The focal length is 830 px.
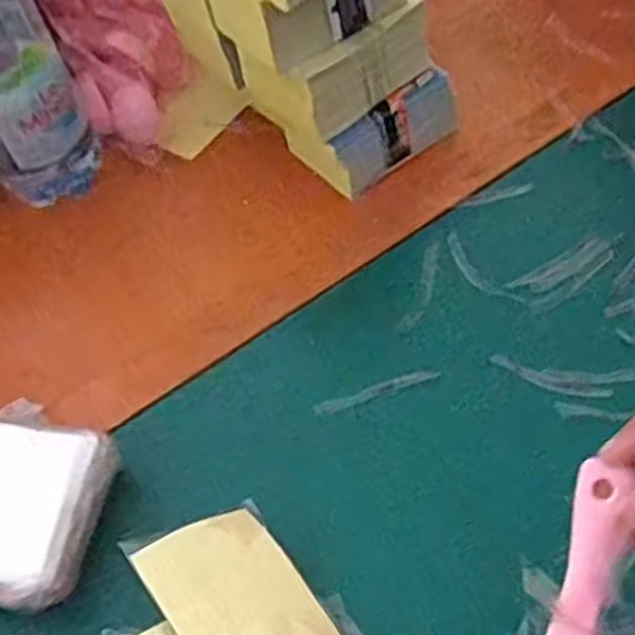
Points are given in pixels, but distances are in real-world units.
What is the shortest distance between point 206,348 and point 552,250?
207 mm

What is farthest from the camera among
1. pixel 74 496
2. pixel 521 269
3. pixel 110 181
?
pixel 110 181

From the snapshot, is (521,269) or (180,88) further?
(180,88)

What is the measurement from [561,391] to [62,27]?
0.378m

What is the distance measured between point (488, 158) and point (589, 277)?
0.111 meters

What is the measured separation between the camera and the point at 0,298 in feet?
1.692

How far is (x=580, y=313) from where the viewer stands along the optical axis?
45.8 cm

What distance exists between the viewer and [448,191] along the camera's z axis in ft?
1.727

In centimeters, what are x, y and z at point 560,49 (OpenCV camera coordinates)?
(17.0, -18.1, 59.7)

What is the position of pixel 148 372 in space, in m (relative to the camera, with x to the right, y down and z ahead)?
(-0.090, 0.033, 0.472)

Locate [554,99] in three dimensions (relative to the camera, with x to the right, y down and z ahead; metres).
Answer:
(0.160, -0.142, 0.569)

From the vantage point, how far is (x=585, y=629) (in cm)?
26.0

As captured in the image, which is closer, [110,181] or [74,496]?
[74,496]

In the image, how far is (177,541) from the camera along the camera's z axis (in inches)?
14.82

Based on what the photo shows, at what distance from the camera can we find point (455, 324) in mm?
463

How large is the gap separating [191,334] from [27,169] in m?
0.130

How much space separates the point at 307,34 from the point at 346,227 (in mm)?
103

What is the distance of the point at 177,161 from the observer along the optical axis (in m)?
0.563

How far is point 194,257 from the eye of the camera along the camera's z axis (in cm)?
52.2

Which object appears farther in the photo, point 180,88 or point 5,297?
point 180,88

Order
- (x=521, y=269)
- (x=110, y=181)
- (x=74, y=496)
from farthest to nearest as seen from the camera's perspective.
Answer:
(x=110, y=181) → (x=521, y=269) → (x=74, y=496)

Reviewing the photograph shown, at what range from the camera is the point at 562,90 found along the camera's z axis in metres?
0.573

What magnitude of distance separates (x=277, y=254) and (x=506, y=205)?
14.3cm
